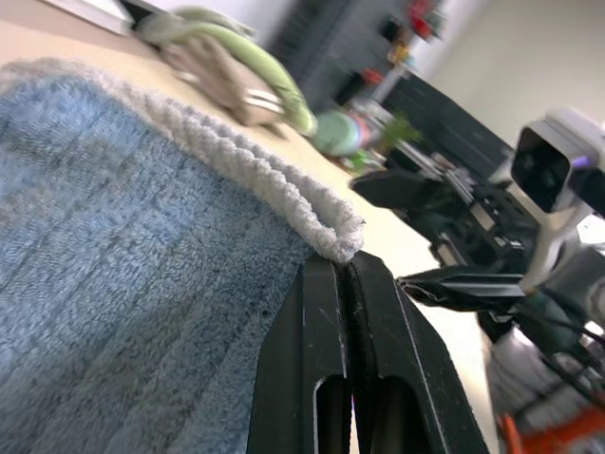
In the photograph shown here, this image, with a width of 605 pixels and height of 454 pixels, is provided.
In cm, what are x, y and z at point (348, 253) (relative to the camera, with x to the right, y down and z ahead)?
(1.0, 0.6, 8.5)

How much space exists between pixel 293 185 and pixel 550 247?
0.631ft

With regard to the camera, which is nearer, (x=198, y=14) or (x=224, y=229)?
(x=224, y=229)

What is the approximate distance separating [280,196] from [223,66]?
1.663 feet

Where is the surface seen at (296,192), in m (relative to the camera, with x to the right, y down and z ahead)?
(-0.002, -0.009, 0.101)

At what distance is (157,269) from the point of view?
98mm

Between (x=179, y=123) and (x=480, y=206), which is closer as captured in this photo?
(x=179, y=123)

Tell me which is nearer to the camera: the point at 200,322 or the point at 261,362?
the point at 261,362

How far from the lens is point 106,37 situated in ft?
1.644

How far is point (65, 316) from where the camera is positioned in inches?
3.52

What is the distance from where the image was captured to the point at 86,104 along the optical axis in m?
0.103

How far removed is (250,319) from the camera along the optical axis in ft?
0.307

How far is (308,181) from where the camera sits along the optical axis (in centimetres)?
10.3

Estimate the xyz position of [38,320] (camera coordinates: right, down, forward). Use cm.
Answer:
(-6.2, 2.2, 8.7)

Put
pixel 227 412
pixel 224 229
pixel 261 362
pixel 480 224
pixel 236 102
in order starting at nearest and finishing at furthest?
1. pixel 261 362
2. pixel 227 412
3. pixel 224 229
4. pixel 480 224
5. pixel 236 102

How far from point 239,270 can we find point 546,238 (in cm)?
20.3

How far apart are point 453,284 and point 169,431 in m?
0.147

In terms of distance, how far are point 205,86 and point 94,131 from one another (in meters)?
0.505

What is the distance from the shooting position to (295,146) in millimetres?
668

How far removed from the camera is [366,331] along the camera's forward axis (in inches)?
2.57

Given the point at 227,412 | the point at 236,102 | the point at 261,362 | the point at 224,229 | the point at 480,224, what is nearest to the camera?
the point at 261,362

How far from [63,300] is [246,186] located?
5.5 centimetres

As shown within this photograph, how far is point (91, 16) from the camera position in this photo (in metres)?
0.493
